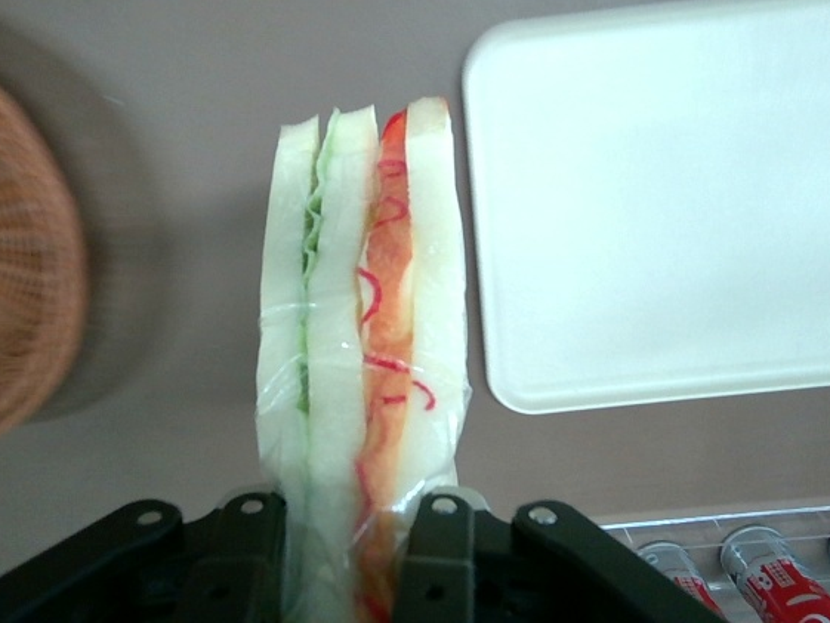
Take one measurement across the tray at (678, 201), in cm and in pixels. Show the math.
Real size ≈ 27.4 cm
Opposite edges: (665, 5), (701, 397)
Apparent size = sqrt((701 - 665)^2 + (397 - 5)^2) = 394 px
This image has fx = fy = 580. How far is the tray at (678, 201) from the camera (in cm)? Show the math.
Depth = focal length * real size / apparent size = 580 * 27.4 / 394 = 40.3 cm
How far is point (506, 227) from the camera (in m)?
0.391
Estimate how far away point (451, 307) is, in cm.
13.6
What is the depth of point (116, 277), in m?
0.407
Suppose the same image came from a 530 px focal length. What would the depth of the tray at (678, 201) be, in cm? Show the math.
Depth = focal length * real size / apparent size = 530 * 27.4 / 394 = 36.9 cm
